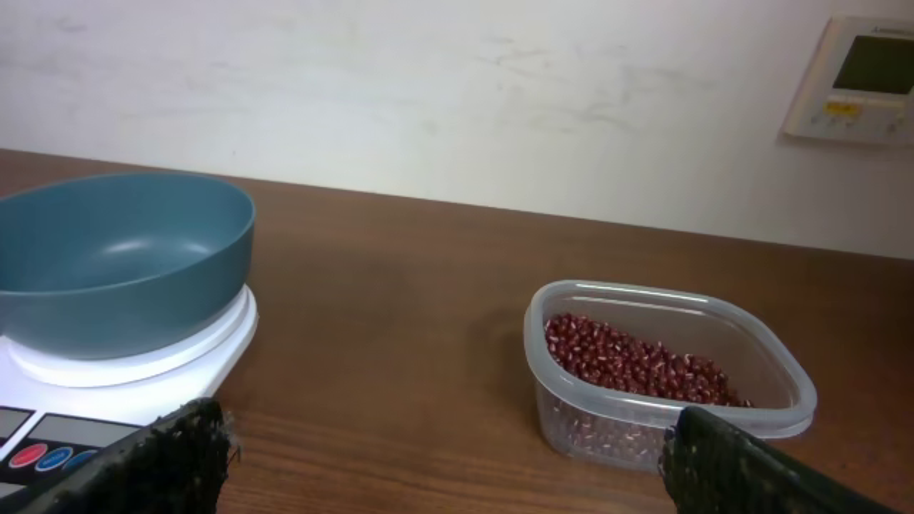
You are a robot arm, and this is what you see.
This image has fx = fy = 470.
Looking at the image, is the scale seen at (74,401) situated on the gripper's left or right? left
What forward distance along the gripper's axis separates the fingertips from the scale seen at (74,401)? 13.5 cm
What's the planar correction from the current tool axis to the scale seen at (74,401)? left by 22.2 cm, down by 11.8 cm
